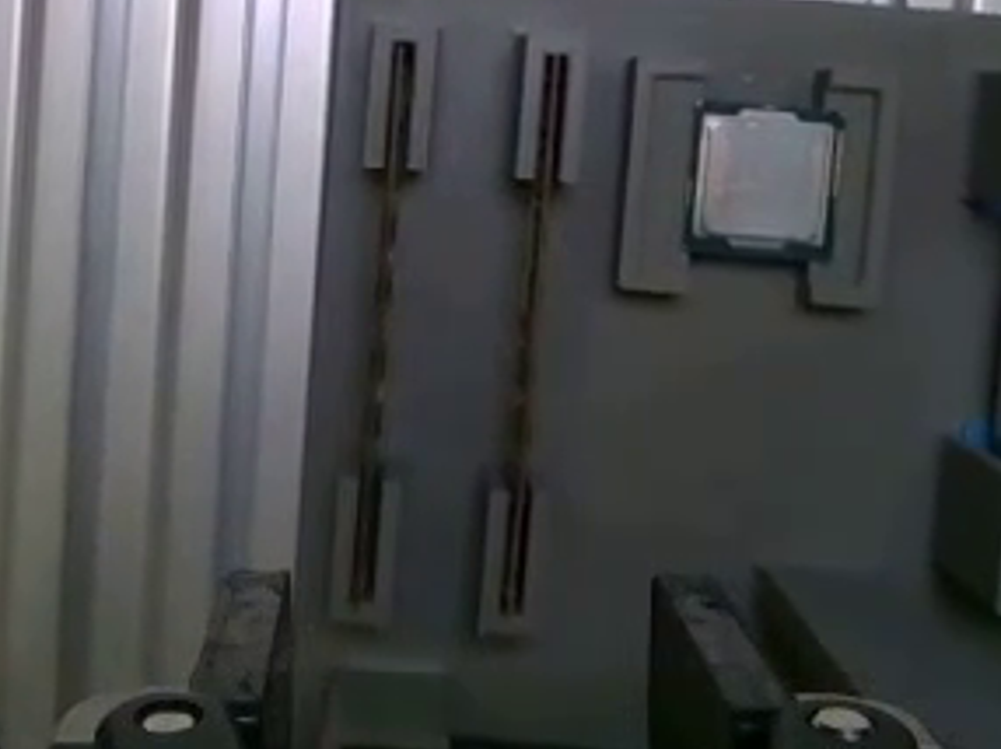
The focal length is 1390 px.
- Suppose the thin dark strip gets towed away from the small square processor chip at 764,180. Which side of the thin dark strip is at the front, left or right?
- left
- To move the small square processor chip at 764,180 away from the middle of the image, do I slide it right or left?
- right
- Treated as a south-up map, would the small square processor chip at 764,180 lie to the north of the thin dark strip?
- no
